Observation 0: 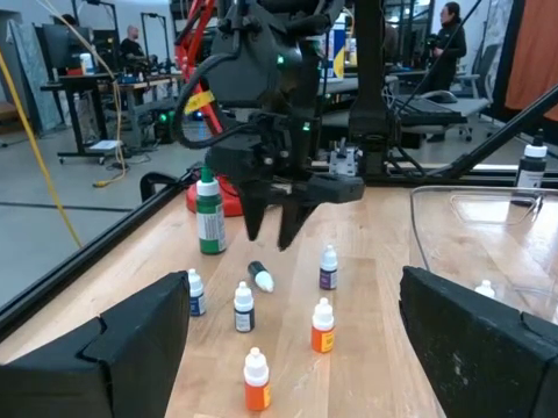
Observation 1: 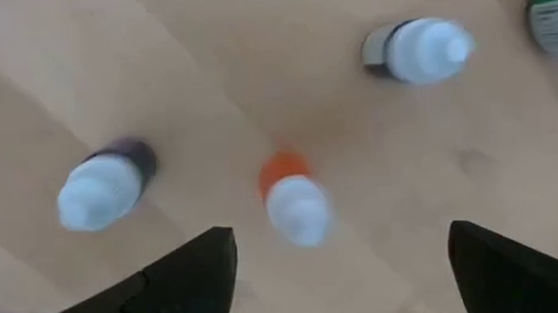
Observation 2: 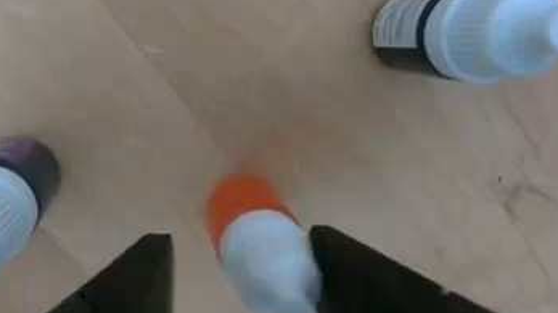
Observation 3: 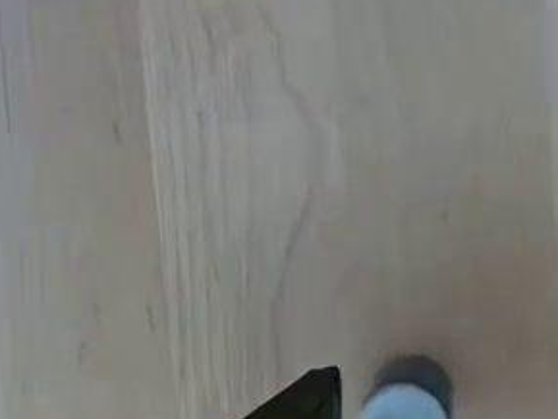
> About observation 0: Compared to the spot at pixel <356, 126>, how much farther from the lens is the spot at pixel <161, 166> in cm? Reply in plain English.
The spot at pixel <161, 166> is farther by 286.7 centimeters.
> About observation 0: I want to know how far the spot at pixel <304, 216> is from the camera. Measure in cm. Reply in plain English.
I'd estimate 39.0 centimeters.
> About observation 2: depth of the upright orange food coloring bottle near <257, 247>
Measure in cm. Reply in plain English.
About 9.3 centimeters from the camera.
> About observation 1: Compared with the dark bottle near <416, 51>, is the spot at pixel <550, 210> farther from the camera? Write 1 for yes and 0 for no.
1
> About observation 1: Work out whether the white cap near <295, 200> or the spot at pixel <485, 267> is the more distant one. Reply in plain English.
The white cap near <295, 200> is further away.
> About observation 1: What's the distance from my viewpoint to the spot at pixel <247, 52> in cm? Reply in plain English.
Around 14.1 centimeters.
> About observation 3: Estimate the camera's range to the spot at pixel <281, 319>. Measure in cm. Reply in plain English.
Roughly 13.9 centimeters from the viewpoint.
